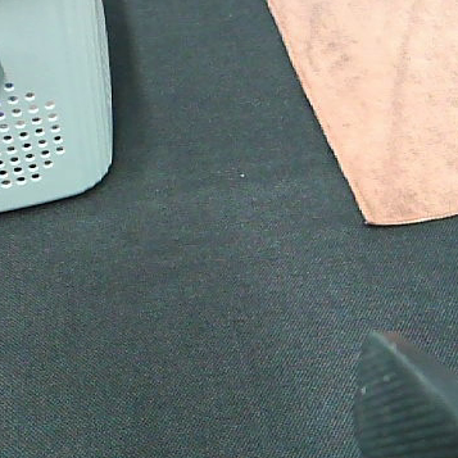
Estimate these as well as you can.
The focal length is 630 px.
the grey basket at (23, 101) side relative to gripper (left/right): Left.
